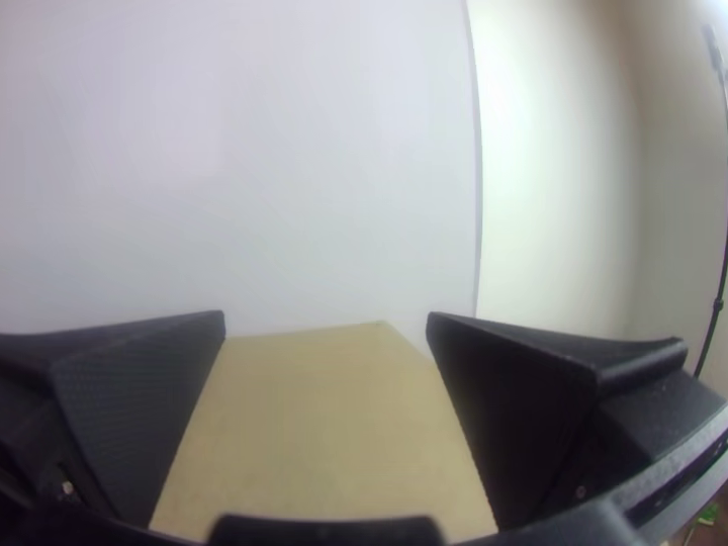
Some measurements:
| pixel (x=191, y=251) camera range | 60.3 cm |
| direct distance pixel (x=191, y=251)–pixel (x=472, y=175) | 63.9 cm |
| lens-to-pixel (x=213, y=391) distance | 39.7 cm |
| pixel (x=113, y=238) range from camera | 54.1 cm |
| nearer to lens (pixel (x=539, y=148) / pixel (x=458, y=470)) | Pixel (x=458, y=470) |
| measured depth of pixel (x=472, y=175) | 77.1 cm |
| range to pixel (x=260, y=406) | 37.6 cm |
